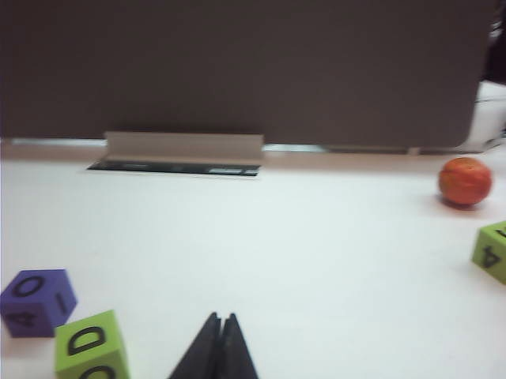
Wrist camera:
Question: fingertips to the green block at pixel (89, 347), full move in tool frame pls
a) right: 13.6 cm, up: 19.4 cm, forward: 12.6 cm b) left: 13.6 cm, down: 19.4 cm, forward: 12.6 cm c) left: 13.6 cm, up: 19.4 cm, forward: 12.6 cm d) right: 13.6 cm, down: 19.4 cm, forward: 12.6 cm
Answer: b

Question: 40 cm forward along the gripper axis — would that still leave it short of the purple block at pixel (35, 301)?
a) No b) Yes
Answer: a

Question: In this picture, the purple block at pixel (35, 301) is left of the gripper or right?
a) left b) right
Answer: a

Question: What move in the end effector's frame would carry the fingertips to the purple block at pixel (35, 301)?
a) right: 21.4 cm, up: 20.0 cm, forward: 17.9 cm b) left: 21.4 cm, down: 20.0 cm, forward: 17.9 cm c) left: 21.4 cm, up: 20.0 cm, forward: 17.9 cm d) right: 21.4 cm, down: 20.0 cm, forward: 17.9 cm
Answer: b

